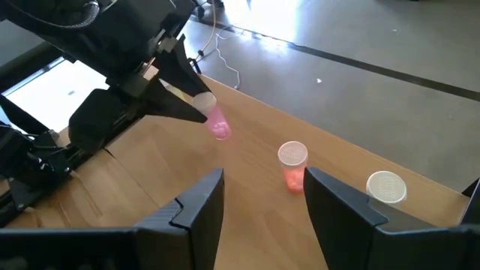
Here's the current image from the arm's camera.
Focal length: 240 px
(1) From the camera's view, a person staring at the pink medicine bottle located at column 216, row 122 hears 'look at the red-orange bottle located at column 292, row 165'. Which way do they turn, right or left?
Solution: Right
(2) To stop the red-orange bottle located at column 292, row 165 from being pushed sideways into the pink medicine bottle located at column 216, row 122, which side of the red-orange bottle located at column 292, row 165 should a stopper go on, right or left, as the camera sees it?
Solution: Left
